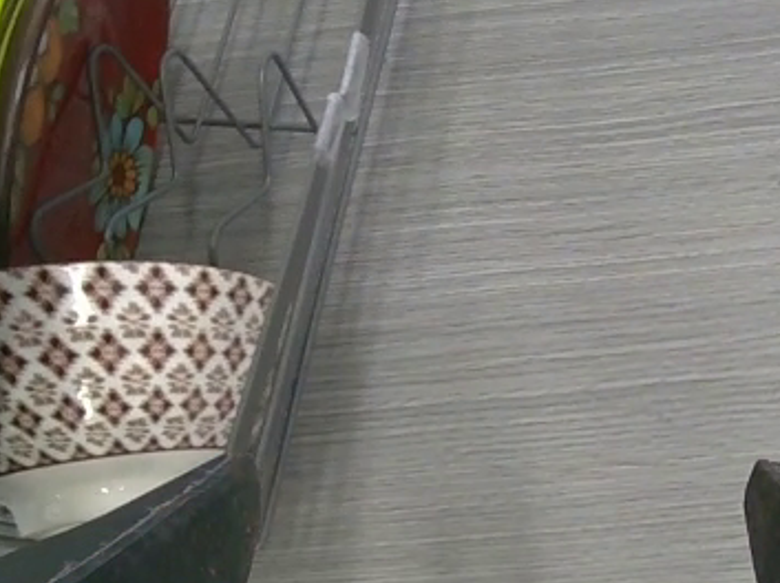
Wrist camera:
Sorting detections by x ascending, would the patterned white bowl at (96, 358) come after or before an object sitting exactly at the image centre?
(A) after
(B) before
B
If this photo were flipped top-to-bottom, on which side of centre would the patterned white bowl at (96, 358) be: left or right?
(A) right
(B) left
B
